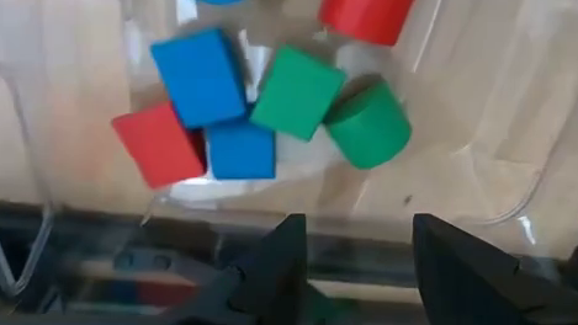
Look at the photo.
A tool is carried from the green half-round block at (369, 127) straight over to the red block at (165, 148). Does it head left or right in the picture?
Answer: Left
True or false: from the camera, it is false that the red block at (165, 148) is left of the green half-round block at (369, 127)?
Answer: False
